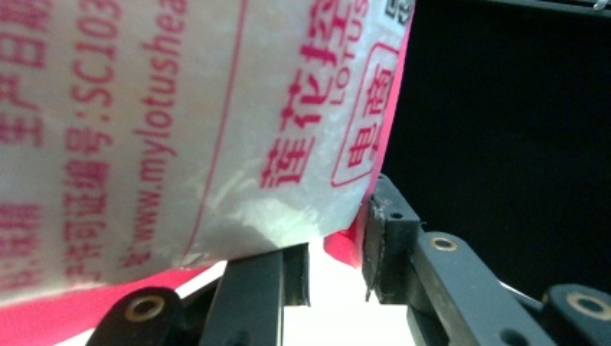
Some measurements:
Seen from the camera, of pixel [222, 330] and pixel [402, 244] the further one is pixel [402, 244].
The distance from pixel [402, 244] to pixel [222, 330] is 5 cm.
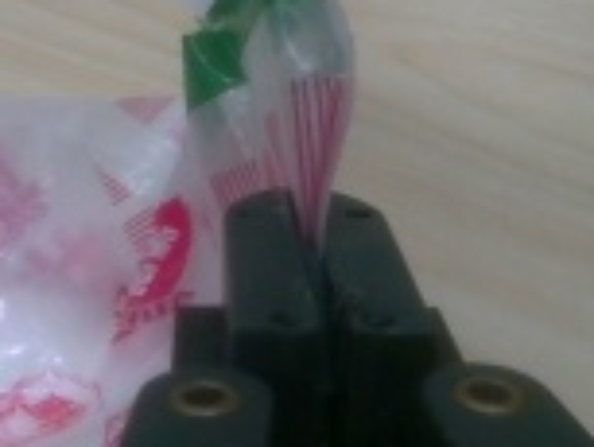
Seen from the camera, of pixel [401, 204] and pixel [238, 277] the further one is pixel [401, 204].
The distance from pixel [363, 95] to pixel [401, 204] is 3 cm.
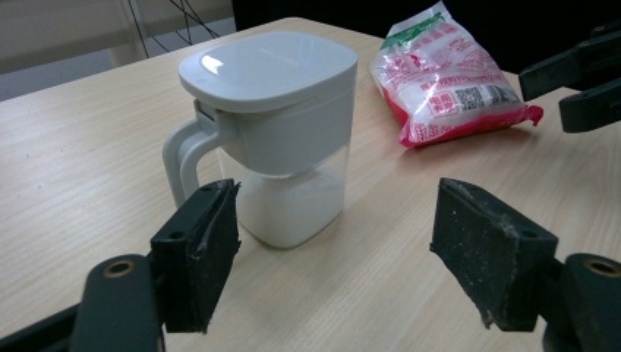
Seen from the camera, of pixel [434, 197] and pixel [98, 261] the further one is pixel [434, 197].
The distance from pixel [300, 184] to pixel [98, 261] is 15 cm.
